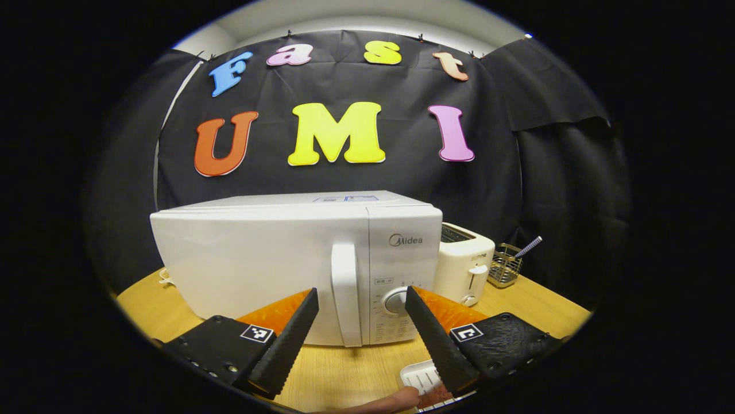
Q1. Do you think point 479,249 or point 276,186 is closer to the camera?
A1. Point 479,249 is closer to the camera.

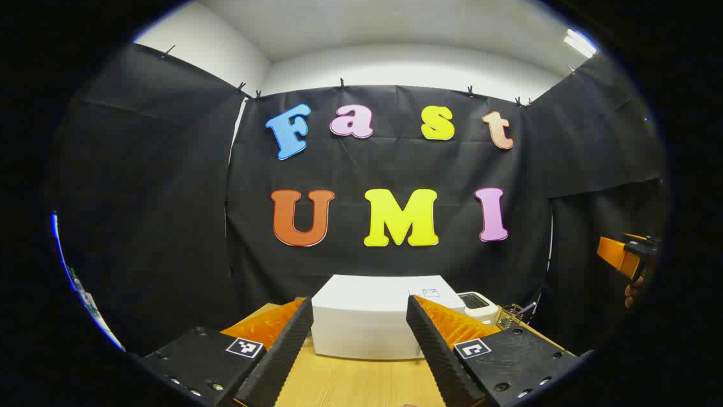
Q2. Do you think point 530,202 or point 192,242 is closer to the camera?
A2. Point 192,242 is closer to the camera.

